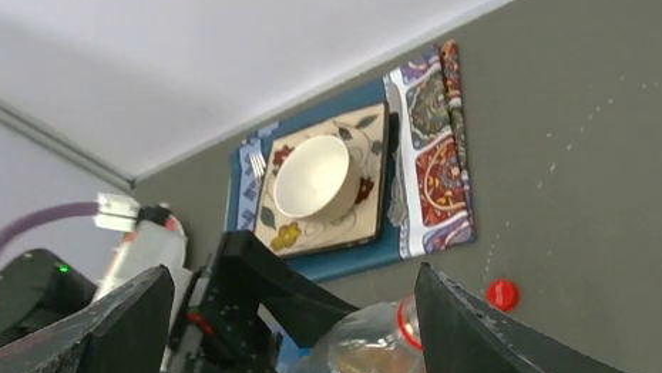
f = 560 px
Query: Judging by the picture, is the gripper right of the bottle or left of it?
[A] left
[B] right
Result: A
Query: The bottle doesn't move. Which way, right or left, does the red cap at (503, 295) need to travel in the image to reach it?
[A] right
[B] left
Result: B
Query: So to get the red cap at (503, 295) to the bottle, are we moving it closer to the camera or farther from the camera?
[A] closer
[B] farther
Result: A
